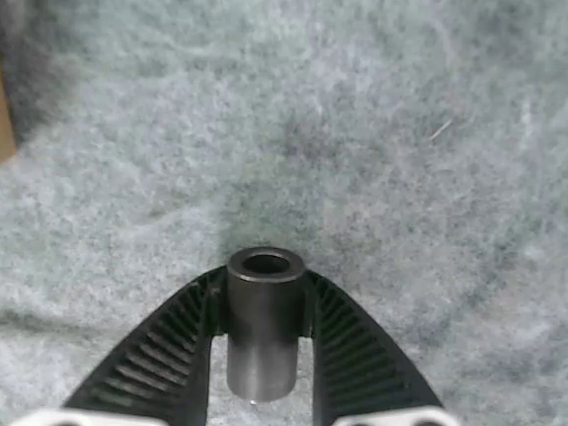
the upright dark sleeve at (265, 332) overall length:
3.9 cm
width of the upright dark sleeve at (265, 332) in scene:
1.9 cm
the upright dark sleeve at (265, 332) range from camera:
10.7 cm
